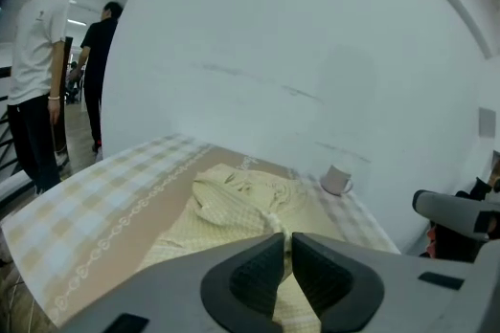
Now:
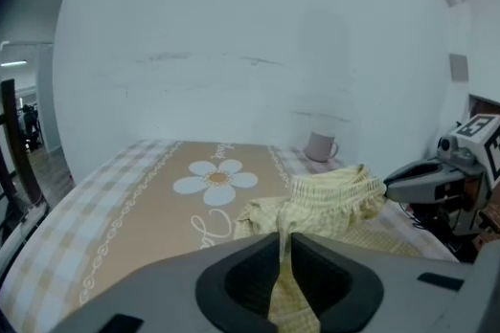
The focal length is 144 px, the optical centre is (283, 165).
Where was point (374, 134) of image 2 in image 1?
[390, 178]
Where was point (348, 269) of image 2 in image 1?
on the gripper
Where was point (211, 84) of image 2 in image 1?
[251, 103]
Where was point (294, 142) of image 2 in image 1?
[313, 171]
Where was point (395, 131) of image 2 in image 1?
[412, 178]
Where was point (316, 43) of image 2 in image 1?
[351, 85]
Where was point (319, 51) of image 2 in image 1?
[352, 92]
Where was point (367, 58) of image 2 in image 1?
[396, 105]
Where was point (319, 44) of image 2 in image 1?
[354, 86]
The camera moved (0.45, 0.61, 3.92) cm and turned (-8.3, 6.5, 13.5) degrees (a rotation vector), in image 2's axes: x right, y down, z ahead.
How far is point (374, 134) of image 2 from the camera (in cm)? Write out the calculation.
Match in image 1: (390, 178)
Lens distortion: too large to triangulate
Depth ≈ 63.6 cm
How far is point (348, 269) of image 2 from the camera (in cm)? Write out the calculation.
Match in image 1: it moves with the camera, so can't triangulate
Depth ≈ 5.6 cm
